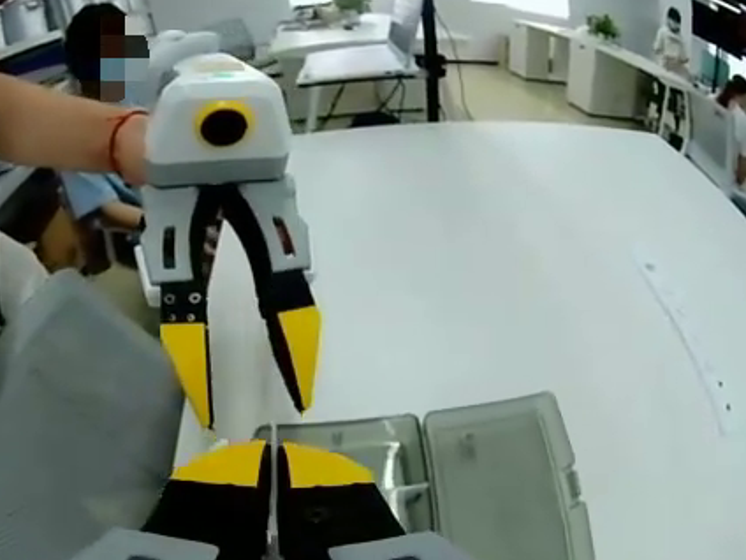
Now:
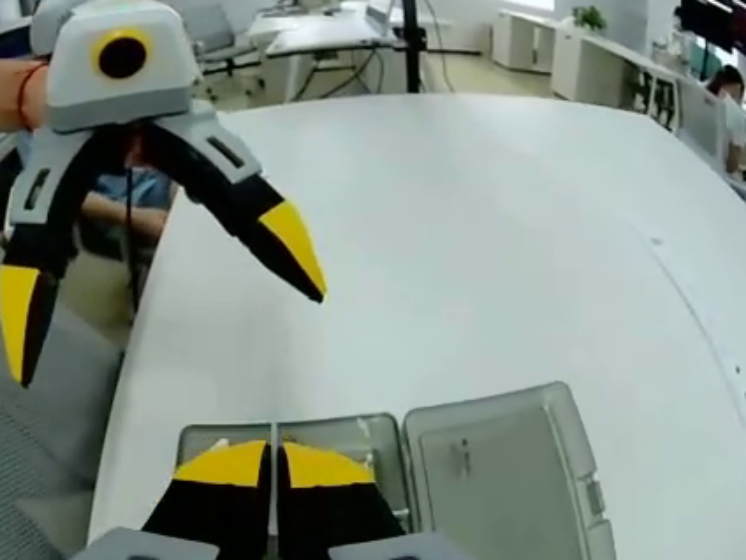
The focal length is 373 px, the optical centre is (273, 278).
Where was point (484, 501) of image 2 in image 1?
[485, 484]
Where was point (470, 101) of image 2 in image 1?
[487, 129]
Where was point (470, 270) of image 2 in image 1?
[481, 297]
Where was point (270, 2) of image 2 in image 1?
[289, 14]
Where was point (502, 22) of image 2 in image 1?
[518, 32]
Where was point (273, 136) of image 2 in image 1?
[303, 162]
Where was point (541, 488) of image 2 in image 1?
[530, 476]
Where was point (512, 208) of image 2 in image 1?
[521, 239]
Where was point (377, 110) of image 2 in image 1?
[400, 139]
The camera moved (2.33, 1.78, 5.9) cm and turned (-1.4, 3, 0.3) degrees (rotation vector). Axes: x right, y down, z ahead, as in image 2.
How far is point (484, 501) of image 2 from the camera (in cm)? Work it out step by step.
Match in image 1: (485, 484)
Lens distortion: too large to triangulate
Estimated depth ≈ 14.6 cm
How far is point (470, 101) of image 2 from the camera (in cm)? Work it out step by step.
Match in image 1: (487, 129)
Lens distortion: too large to triangulate
Estimated depth ≈ 59.1 cm
